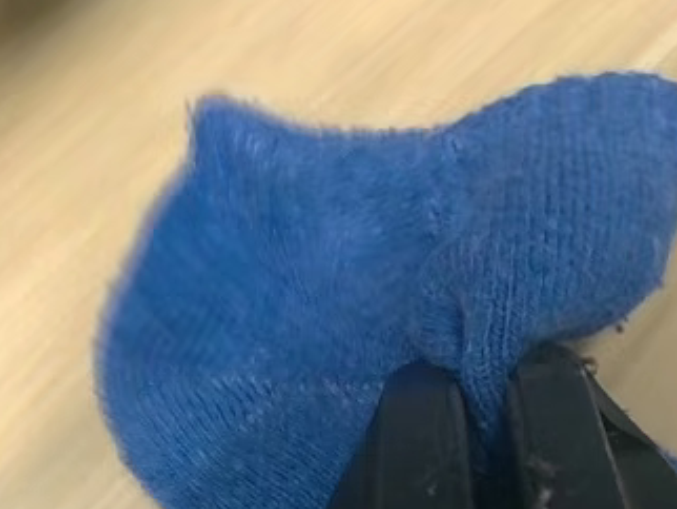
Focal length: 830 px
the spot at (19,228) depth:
164 millimetres
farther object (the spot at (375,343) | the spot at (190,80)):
the spot at (190,80)
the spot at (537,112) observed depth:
107 millimetres
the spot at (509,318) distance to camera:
92 millimetres
